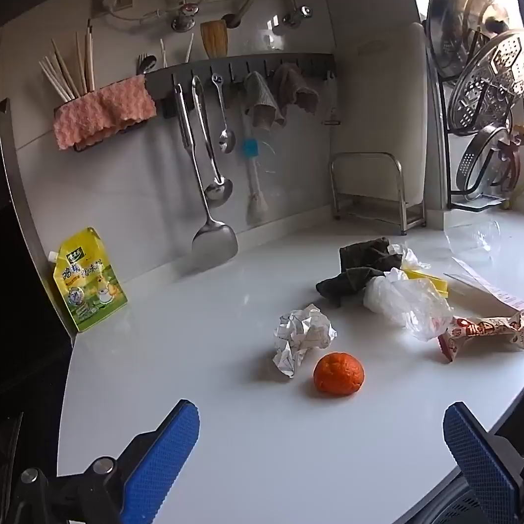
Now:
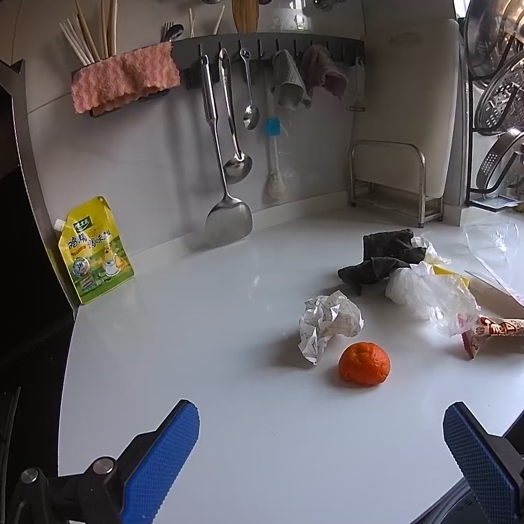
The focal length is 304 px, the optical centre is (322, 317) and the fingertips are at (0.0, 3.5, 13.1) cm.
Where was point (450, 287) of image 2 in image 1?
[420, 291]
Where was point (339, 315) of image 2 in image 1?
[312, 328]
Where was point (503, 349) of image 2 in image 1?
[484, 349]
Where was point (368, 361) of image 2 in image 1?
[339, 371]
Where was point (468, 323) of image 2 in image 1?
[443, 325]
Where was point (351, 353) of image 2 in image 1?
[323, 364]
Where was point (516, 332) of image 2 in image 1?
[495, 331]
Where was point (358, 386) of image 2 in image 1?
[333, 395]
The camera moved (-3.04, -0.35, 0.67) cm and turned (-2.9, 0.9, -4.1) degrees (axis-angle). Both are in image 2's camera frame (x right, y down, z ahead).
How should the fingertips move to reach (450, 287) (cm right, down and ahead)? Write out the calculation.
Match in image 1: (420, 291)
Lens distortion: too large to triangulate
Estimated depth ≈ 27.0 cm
Right of the camera ≈ 12.2 cm
Down from the camera ≈ -2.9 cm
Offset = (right, down, depth) − fingertips = (12.2, -2.9, 27.0) − (0.0, 3.5, 13.1) = (12.2, -6.4, 13.9) cm
Between the fingers? no
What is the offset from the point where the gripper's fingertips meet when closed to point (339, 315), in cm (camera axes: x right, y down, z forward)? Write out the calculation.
Match in image 1: (312, 328)
Lens distortion: small
Corrected for the turn = (312, 328) rotated by (2.9, -0.9, 4.1) degrees = (307, 312)
Shift in x = 307 − 339 = -32 px
Pixels from centre = 307 − 322 = -15 px
Depth = (focal length × move right − pixels from centre × move ahead) / shift = (304 × (-3.04) − (-15) × 0.67) / (-32) = (-924.16 − (-10.05)) / (-32) = -914.11 / (-32) = 28.6 cm
Right of the camera = (x − centre x) × depth / focal length = (339 − 322) × 28.6 / 304 = 1.6 cm
Down from the camera = (y − centre y) × depth / focal length = (315 − 317) × 28.6 / 304 = -0.2 cm
Offset = (right, down, depth) − fingertips = (1.6, -0.2, 28.6) − (0.0, 3.5, 13.1) = (1.6, -3.7, 15.5) cm
Between the fingers? no
